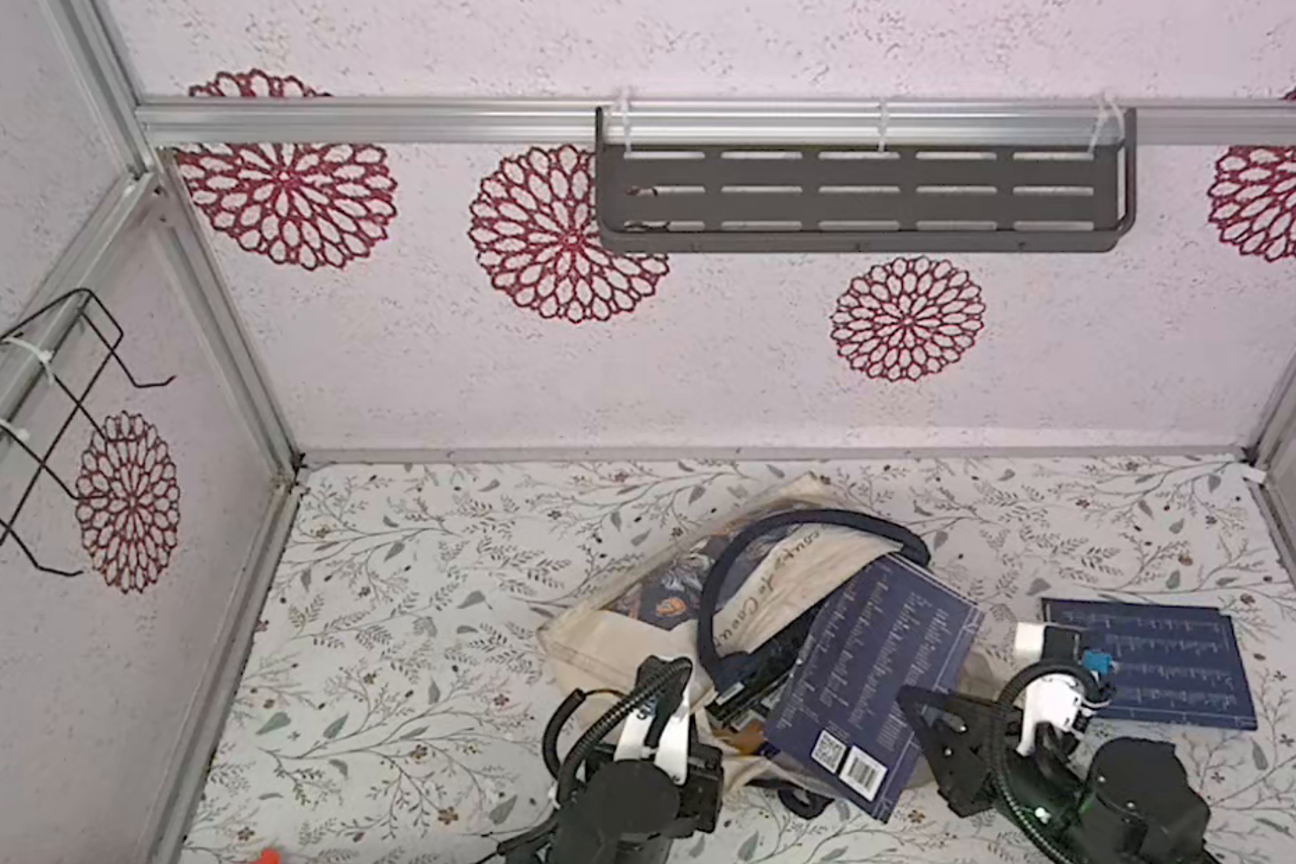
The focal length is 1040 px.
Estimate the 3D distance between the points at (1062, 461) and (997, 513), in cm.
12.3
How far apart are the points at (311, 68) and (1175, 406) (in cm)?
99.4
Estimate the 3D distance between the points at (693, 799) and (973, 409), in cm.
67.0
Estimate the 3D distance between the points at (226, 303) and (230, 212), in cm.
10.2
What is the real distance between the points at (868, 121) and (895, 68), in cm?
5.0
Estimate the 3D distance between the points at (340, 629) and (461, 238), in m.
0.42
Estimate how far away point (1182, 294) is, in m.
1.12
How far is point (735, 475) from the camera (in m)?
1.22
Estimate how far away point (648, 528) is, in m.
1.17
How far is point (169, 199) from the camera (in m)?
0.98
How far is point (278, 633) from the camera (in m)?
1.09
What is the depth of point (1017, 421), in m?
1.24
